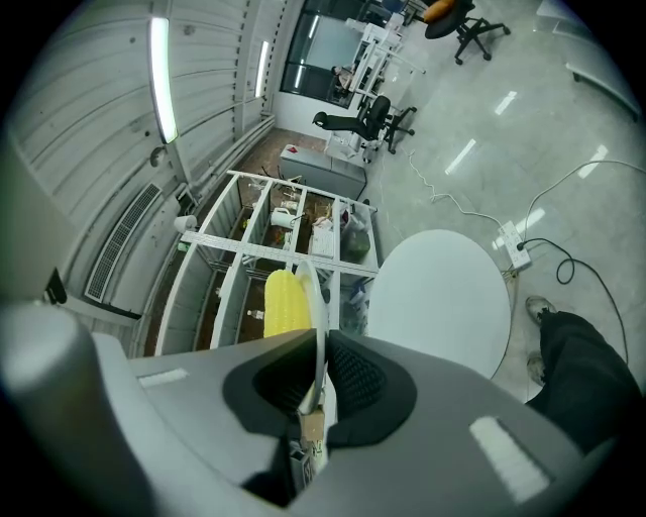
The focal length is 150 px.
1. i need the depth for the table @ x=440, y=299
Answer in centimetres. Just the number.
31.4
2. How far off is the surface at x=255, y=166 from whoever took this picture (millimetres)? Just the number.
2674
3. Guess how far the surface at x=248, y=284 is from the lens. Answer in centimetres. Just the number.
159.8
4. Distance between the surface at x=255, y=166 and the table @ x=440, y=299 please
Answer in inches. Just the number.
136.9
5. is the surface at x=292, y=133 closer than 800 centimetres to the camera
Yes.
